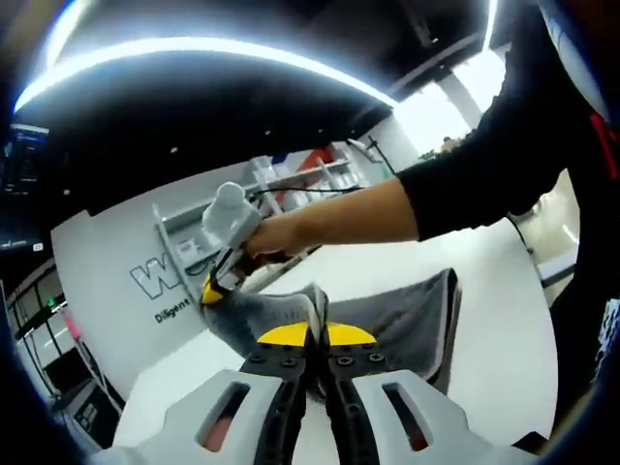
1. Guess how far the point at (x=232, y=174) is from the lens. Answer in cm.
330.4
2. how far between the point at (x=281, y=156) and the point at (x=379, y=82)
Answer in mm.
2776
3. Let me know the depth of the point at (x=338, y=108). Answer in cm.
367.5
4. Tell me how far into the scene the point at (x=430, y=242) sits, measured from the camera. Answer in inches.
17.3
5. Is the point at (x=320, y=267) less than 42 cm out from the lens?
no
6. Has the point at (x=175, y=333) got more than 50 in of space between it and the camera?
yes
